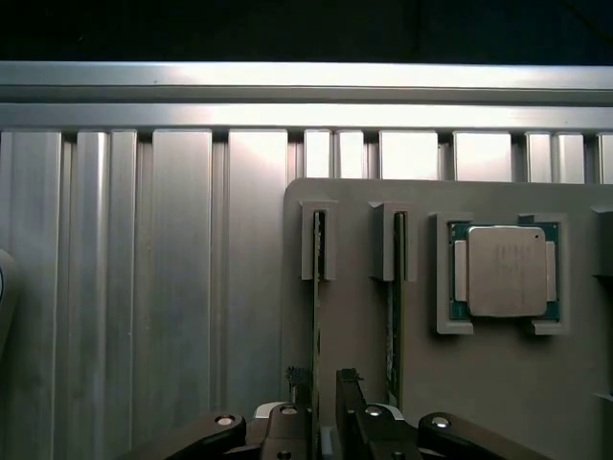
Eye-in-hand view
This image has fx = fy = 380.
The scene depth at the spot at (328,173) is 7.8 inches.
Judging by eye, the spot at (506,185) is 7.6 inches from the camera.
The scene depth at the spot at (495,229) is 7.0 inches.
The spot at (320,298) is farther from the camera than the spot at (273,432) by 3.5 inches.
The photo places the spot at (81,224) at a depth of 7.7 inches.
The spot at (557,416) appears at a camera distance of 7.4 inches.
